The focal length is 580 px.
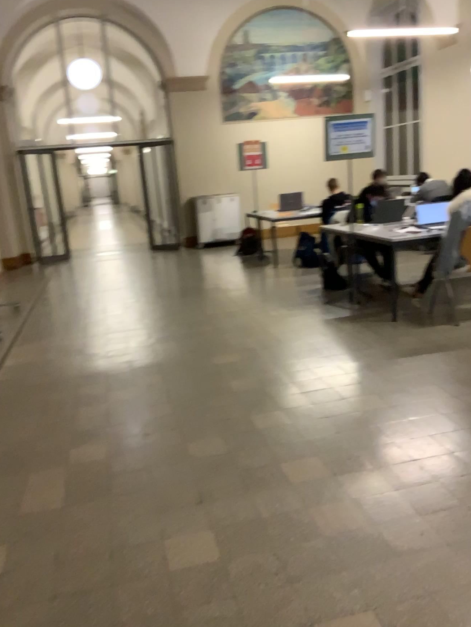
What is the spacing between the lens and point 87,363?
4565mm

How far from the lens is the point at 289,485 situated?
2.58m

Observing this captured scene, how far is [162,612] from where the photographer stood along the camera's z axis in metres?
1.90

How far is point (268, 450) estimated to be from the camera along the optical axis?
9.64 feet

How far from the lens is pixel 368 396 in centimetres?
350

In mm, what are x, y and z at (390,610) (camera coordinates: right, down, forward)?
(484, 929, 1827)

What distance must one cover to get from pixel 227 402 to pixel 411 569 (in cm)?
178

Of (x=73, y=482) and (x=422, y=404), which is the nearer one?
(x=73, y=482)

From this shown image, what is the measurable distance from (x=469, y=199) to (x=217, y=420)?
2.95 meters

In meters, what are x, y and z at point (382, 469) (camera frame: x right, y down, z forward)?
(0.67, 0.71, 2.65)

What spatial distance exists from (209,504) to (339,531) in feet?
1.88

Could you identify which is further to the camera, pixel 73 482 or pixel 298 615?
pixel 73 482

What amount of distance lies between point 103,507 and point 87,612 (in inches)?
25.0

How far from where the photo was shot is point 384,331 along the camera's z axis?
4744mm

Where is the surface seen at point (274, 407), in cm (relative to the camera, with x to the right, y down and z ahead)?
(23, 56, 348)

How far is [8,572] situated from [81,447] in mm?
993

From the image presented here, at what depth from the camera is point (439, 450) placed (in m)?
2.77

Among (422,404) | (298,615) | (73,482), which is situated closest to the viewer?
(298,615)

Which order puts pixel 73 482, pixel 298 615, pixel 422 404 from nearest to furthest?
pixel 298 615 < pixel 73 482 < pixel 422 404

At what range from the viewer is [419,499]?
2390mm

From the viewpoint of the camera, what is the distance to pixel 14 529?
2455mm

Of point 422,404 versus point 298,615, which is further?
point 422,404

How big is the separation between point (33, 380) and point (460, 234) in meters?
3.60
